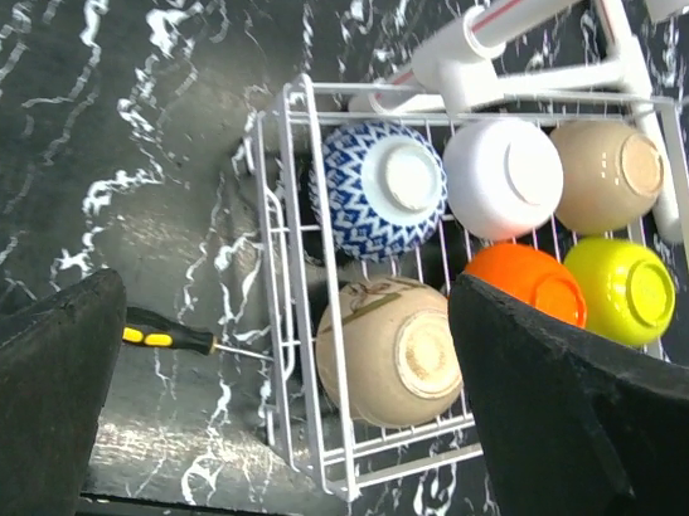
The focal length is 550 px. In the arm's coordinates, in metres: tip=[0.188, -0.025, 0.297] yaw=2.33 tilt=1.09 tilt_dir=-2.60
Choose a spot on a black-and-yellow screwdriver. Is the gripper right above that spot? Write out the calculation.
Black-and-yellow screwdriver: at (153, 332)
Where the gripper would land: (142, 302)
Error right in the picture ≈ 0.005 m
Error up in the picture ≈ -0.021 m
Picture right, in the arm's axes = (cos(yaw), sin(yaw)) = (cos(2.33), sin(2.33)) = (-0.688, 0.725)
Picture up, in the arm's axes = (-sin(yaw), cos(yaw)) = (-0.725, -0.688)
Move = error right × picture right + error up × picture up = 0.005 × (-0.688, 0.725) + (-0.021) × (-0.725, -0.688) = (0.012, 0.018) m
Goal = tip + move = (0.188, -0.025) + (0.012, 0.018) = (0.200, -0.007) m
Distance to move = √(0.012² + 0.018²) = 0.022 m
Lined up (within 0.02 m)? 0.022 ≥ 0.02, so no
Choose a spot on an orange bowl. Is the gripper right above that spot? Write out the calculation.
Orange bowl: at (513, 267)
Where the gripper would land: (142, 302)
Error right in the picture ≈ 0.285 m
Error up in the picture ≈ 0.030 m
Picture right, in the arm's axes = (cos(yaw), sin(yaw)) = (cos(2.33), sin(2.33)) = (-0.688, 0.725)
Picture up, in the arm's axes = (-sin(yaw), cos(yaw)) = (-0.725, -0.688)
Move = error right × picture right + error up × picture up = 0.285 × (-0.688, 0.725) + 0.030 × (-0.725, -0.688) = (-0.218, 0.186) m
Goal = tip + move = (0.188, -0.025) + (-0.218, 0.186) = (-0.030, 0.161) m
Distance to move = √((-0.218)² + 0.186²) = 0.287 m
Lined up (within 0.02 m)? 0.287 ≥ 0.02, so no
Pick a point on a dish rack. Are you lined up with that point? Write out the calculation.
Dish rack: at (345, 452)
Where the gripper would land: (142, 302)
Error right in the picture ≈ 0.097 m
Error up in the picture ≈ -0.085 m
Picture right, in the arm's axes = (cos(yaw), sin(yaw)) = (cos(2.33), sin(2.33)) = (-0.688, 0.725)
Picture up, in the arm's axes = (-sin(yaw), cos(yaw)) = (-0.725, -0.688)
Move = error right × picture right + error up × picture up = 0.097 × (-0.688, 0.725) + (-0.085) × (-0.725, -0.688) = (-0.005, 0.129) m
Goal = tip + move = (0.188, -0.025) + (-0.005, 0.129) = (0.183, 0.104) m
Distance to move = √((-0.005)² + 0.129²) = 0.129 m
Lined up (within 0.02 m)? 0.129 ≥ 0.02, so no
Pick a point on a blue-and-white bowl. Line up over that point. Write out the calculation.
Blue-and-white bowl: at (387, 183)
Where the gripper would land: (142, 302)
Error right in the picture ≈ 0.149 m
Error up in the picture ≈ 0.083 m
Picture right, in the arm's axes = (cos(yaw), sin(yaw)) = (cos(2.33), sin(2.33)) = (-0.688, 0.725)
Picture up, in the arm's axes = (-sin(yaw), cos(yaw)) = (-0.725, -0.688)
Move = error right × picture right + error up × picture up = 0.149 × (-0.688, 0.725) + 0.083 × (-0.725, -0.688) = (-0.163, 0.051) m
Goal = tip + move = (0.188, -0.025) + (-0.163, 0.051) = (0.025, 0.026) m
Distance to move = √((-0.163)² + 0.051²) = 0.171 m
Lined up to begin with (within 0.02 m)? 0.171 ≥ 0.02, so no
